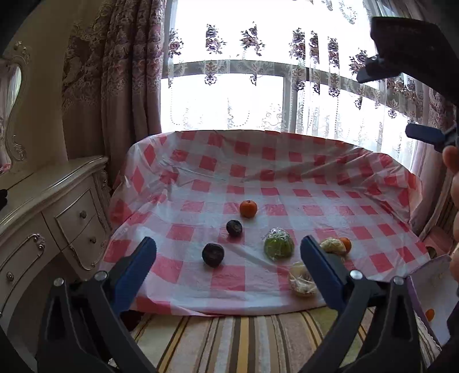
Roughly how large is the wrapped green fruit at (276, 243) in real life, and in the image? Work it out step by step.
True size ≈ 5.7 cm
Opposite edges: (263, 246), (293, 241)
Size in pixels = sqrt((293 - 263)^2 + (246 - 241)^2) = 30 px
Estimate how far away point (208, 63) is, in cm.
66.8
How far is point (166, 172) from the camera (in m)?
0.570
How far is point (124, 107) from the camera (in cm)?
54.5
